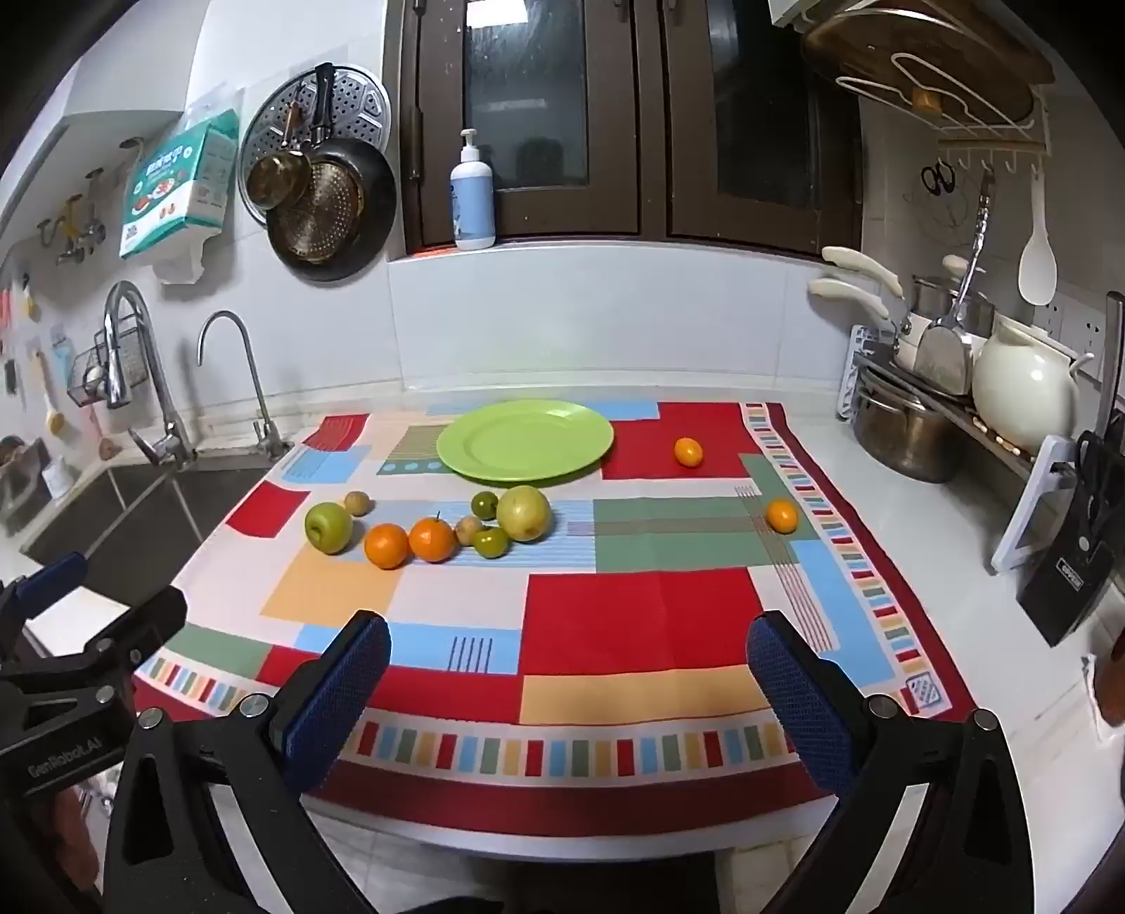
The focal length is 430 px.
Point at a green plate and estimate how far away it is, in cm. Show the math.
Position in the image: (521, 439)
Edges: (437, 441), (612, 441)
Size in the image = 612 - 437 = 175 px
Physical size ≈ 21.8 cm
Depth = focal length · physical size / size in the image = 430 · 21.8 / 175 = 53.6 cm
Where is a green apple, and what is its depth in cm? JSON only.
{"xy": [325, 522], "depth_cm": 35.5}
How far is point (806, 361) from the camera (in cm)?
60.3
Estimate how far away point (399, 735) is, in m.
0.23
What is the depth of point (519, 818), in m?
0.18
